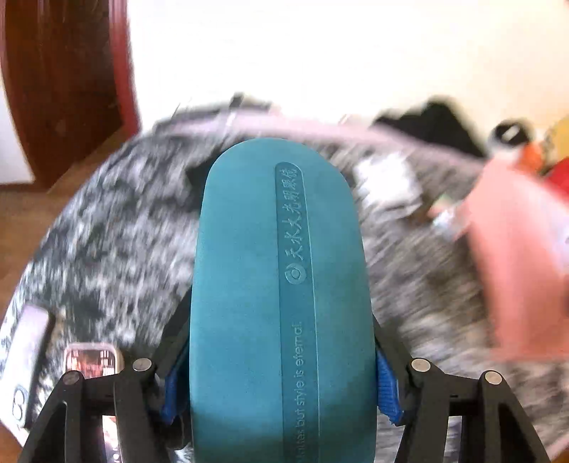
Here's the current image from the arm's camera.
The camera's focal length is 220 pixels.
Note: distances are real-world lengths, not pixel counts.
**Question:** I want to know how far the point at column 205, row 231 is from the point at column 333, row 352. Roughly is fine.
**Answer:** roughly 6 cm

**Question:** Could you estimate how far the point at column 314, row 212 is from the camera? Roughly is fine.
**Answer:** roughly 9 cm

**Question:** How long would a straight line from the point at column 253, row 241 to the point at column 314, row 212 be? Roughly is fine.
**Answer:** roughly 3 cm

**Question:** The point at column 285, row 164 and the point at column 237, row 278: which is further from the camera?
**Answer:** the point at column 285, row 164

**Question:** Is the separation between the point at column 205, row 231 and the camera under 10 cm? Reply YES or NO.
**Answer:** YES

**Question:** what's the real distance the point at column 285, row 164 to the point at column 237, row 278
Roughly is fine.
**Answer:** roughly 6 cm

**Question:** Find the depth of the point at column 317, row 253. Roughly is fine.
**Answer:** roughly 9 cm

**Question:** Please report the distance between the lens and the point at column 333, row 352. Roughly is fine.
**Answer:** roughly 7 cm

